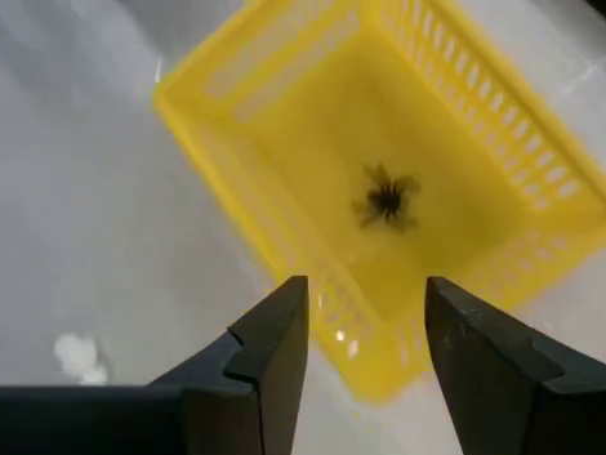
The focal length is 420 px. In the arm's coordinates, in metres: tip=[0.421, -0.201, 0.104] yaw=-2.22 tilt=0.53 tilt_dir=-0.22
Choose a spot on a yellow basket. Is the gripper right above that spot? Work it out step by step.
Yellow basket: pixel (264, 169)
Spot straight below the gripper: (404, 291)
Gap right in the image ~ -0.067 m
Gap up in the image ~ 0.061 m
Image right, in the arm's axes = (cos(yaw), sin(yaw)) = (cos(-2.22), sin(-2.22)) = (-0.605, -0.797)
Image up, in the arm's axes = (-sin(yaw), cos(yaw)) = (0.797, -0.605)
Move = gap right * image right + gap up * image up = -0.067 * (-0.605, -0.797) + 0.061 * (0.797, -0.605) = (0.089, 0.016) m
New position = tip + move = (0.421, -0.201) + (0.089, 0.016) = (0.510, -0.185) m
Length of the move = sqrt(0.089**2 + 0.016**2) = 0.090 m
Lined up (within 0.02 m)? 0.090 >= 0.02, so no
